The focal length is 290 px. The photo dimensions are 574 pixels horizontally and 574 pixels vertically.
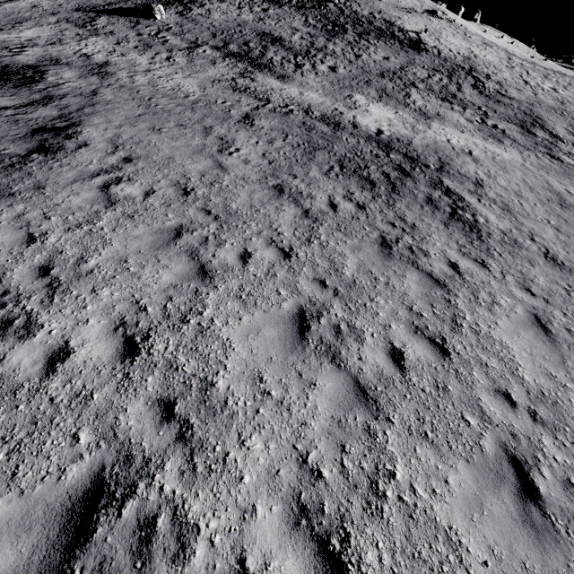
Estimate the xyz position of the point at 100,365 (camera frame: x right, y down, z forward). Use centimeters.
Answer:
(-296, 124, 454)

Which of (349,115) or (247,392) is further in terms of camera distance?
(349,115)

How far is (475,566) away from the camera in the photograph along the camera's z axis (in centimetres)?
340

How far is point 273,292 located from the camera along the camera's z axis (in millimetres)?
6332

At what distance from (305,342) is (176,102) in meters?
15.4

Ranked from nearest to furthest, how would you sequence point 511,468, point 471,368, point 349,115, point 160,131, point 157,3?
1. point 511,468
2. point 471,368
3. point 160,131
4. point 349,115
5. point 157,3

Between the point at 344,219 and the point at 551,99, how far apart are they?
33582 millimetres

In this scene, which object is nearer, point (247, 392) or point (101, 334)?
point (247, 392)

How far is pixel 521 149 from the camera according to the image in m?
17.8

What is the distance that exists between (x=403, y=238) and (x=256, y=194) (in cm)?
488

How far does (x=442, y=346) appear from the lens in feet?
19.2

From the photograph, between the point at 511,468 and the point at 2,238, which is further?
the point at 2,238

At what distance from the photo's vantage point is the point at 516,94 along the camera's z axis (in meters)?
26.7

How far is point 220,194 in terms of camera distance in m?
9.23

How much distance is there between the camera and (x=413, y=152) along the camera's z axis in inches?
574

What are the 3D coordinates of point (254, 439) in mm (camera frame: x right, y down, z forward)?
(-465, 2160, 4078)

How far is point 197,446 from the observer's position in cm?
391

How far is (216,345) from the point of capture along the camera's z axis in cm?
512

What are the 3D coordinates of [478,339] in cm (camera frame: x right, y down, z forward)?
(410, 112, 614)

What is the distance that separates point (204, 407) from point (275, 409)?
108 cm

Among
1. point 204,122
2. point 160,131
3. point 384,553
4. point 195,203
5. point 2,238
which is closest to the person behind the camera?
point 384,553

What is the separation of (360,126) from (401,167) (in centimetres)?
521

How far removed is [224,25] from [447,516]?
4011 centimetres
